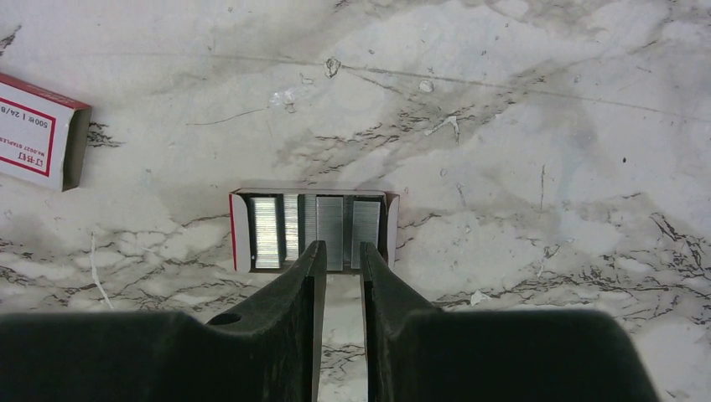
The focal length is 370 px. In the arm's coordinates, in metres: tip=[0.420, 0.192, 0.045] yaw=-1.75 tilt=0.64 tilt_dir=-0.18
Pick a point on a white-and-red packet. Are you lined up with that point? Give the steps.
White-and-red packet: pixel (45, 117)
Where the gripper would land if lowered straight down: (346, 232)
Offset right in the image ≈ -0.124 m
Offset up in the image ≈ 0.054 m
Image right, in the arm's axes = (cos(yaw), sin(yaw)) = (cos(-1.75), sin(-1.75)) = (-0.178, -0.984)
Image up, in the arm's axes = (-sin(yaw), cos(yaw)) = (0.984, -0.178)
Move = offset right * image right + offset up * image up = -0.124 * (-0.178, -0.984) + 0.054 * (0.984, -0.178) = (0.075, 0.112) m
New position = tip + move = (0.420, 0.192) + (0.075, 0.112) = (0.495, 0.304) m
Length of the move = sqrt(0.075^2 + 0.112^2) = 0.135 m
Lined up (within 0.02 m)? 0.135 >= 0.02, so no
